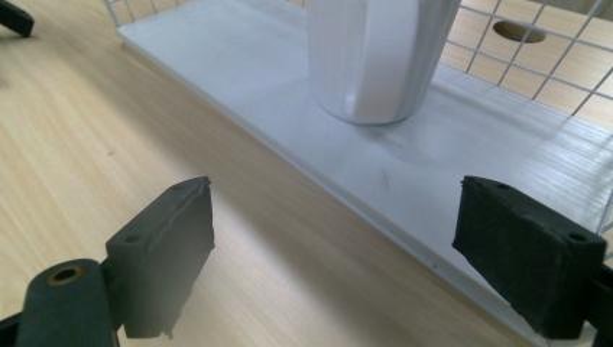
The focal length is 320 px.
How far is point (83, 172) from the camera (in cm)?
20.5
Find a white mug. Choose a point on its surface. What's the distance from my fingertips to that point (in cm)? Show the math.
Where the fingertips would meet: at (330, 191), depth ≈ 11.2 cm
White mug: at (405, 32), depth ≈ 12.7 cm
Ahead = object depth - fingertip depth = 12.7 - 11.2 = 1.5 cm
Right of the fingertips ≈ 3.2 cm
Down from the fingertips ≈ -6.4 cm
Total distance = √(ahead² + right² + down²) = √(1.5² + 3.2² + (-6.4)²) = 7.3 cm
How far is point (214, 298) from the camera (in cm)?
15.2
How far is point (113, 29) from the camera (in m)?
0.337
